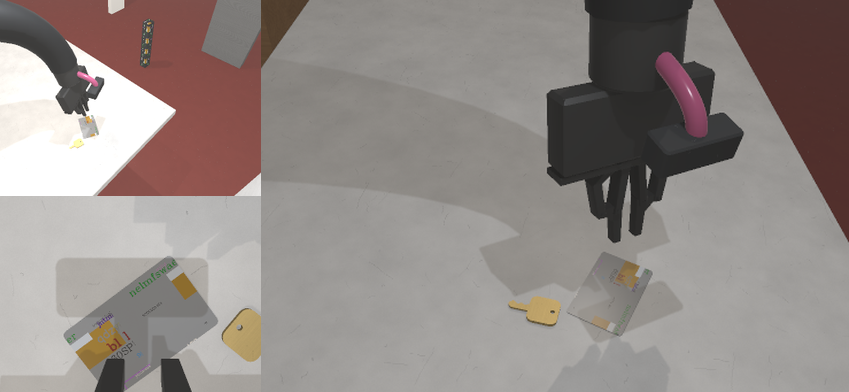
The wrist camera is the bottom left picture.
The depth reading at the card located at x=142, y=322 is 19 centimeters.
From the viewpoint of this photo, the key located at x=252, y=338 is 19 centimeters away.
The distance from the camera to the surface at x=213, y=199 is 18 centimeters.
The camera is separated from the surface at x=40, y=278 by 19 centimeters.
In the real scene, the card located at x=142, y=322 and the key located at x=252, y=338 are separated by 7 centimeters, point to point.
